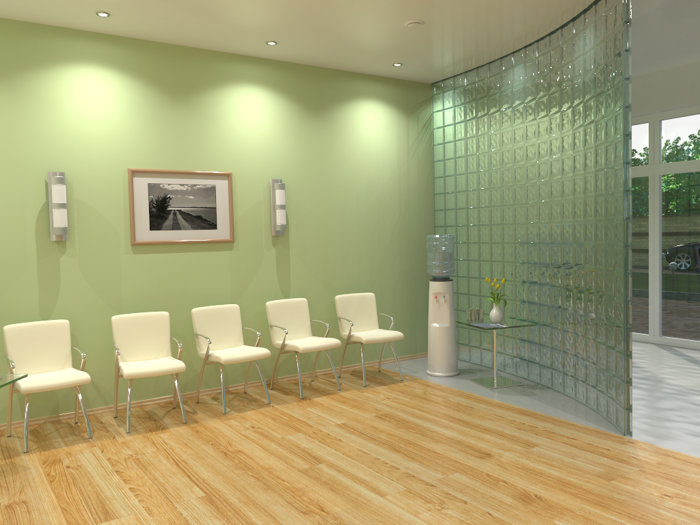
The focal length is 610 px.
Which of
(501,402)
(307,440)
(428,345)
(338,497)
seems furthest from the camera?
(428,345)

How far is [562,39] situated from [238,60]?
3.08 metres

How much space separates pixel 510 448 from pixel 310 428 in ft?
5.05

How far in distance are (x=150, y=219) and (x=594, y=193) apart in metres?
3.90

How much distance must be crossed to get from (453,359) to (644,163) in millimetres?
3949

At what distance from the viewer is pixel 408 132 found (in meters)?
7.26

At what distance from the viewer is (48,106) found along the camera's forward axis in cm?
510

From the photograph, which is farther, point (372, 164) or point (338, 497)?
point (372, 164)

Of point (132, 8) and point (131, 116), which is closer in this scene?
point (132, 8)

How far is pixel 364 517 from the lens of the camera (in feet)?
10.8

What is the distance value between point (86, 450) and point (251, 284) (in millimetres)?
2277

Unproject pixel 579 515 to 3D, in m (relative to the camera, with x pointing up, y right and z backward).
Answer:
(-1.36, 1.23, -3.25)

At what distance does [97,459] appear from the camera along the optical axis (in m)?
4.26

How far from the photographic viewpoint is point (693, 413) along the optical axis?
4976mm

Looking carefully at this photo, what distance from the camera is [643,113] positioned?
7855 millimetres

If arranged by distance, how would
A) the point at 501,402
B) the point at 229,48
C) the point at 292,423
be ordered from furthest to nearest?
the point at 229,48 → the point at 501,402 → the point at 292,423

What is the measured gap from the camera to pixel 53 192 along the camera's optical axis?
503cm

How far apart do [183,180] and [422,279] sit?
10.3 ft

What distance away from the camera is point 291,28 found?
5.31 m

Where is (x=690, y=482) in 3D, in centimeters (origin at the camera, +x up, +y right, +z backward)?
(-132, 205, -364)

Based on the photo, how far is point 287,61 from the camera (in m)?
6.34

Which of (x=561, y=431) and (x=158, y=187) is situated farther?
(x=158, y=187)

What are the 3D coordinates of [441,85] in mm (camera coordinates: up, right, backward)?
(2124, 1097, -7286)
